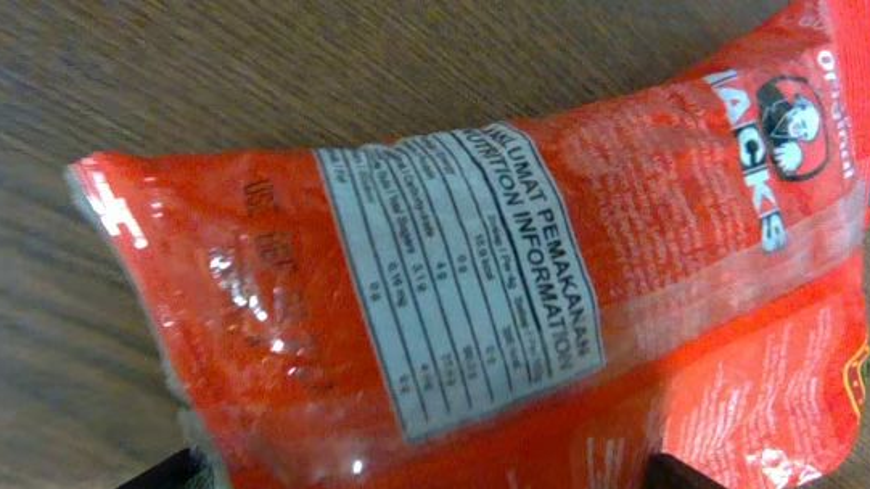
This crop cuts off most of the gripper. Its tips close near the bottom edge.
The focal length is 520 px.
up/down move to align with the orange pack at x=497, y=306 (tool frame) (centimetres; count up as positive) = 4
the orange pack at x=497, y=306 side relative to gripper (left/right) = right
